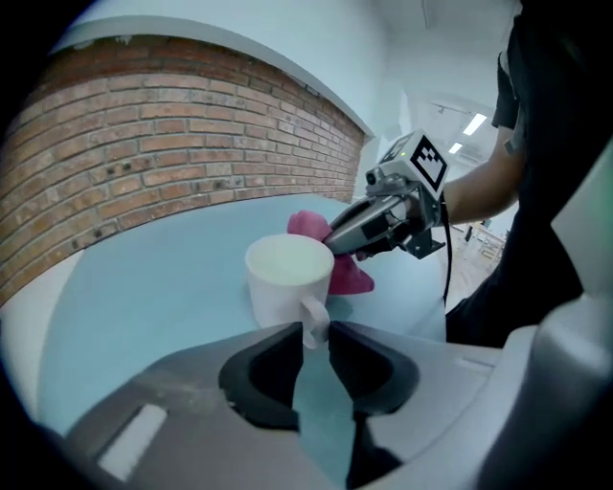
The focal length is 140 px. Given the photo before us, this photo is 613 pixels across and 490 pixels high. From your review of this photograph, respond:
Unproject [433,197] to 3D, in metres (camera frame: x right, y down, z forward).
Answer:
(0.138, -0.058, 0.128)

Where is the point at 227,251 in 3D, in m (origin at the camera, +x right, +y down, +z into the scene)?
(-0.169, 0.005, 0.273)

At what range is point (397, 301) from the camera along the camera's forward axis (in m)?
0.202

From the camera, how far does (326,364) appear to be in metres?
0.122

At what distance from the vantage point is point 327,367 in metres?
0.120

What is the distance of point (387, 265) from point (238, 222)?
1.353 ft

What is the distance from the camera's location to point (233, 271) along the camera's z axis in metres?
0.227

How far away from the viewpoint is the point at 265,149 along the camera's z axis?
0.586 m

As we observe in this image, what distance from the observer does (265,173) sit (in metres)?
0.649

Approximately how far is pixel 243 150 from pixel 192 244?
0.474 m

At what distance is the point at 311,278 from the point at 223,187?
620 mm

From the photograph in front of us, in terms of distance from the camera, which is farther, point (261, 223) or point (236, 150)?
point (236, 150)

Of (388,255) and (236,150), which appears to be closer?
(388,255)

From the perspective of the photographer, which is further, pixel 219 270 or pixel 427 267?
pixel 427 267

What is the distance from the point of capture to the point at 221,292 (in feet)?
0.607

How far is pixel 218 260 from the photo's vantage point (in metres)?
0.244

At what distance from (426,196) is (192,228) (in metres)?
0.504

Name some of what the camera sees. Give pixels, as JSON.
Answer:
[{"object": "brick wall", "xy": [192, 123]}]
